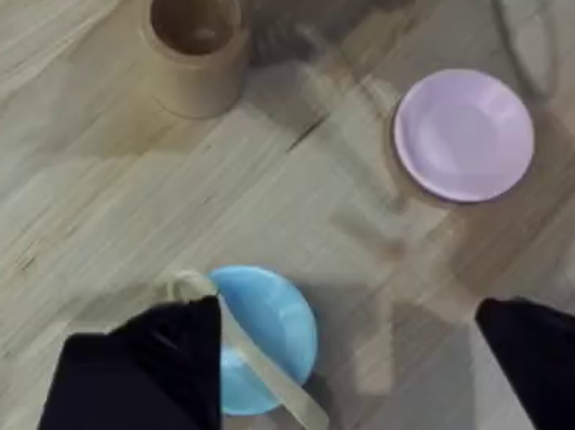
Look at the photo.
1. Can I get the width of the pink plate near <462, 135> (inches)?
Something like 3.1 inches.
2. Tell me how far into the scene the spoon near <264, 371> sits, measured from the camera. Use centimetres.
I'd say 28.9 centimetres.
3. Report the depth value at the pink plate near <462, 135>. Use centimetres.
The camera is 32.8 centimetres from the pink plate near <462, 135>.
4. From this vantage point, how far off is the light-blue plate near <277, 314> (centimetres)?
I'd say 30.6 centimetres.
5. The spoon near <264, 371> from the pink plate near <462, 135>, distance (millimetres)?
Estimated: 180 millimetres.
